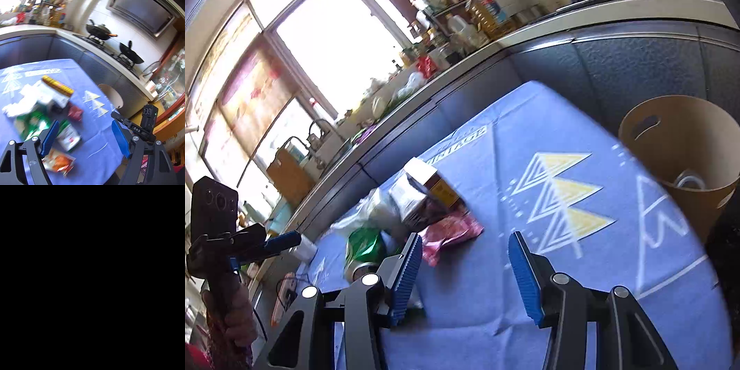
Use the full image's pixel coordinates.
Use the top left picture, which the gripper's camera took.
Tell me how far into the scene the spot at (x=48, y=82) sits, measured from the camera. -> Approximately 10.1 in.
Tell me the distance between the yellow box at (x=58, y=86) and the green wrapper at (x=32, y=125). -> Looks like 5.8 in.
Estimate the camera's range to the red packet at (x=76, y=112). -> Around 11.5 in.
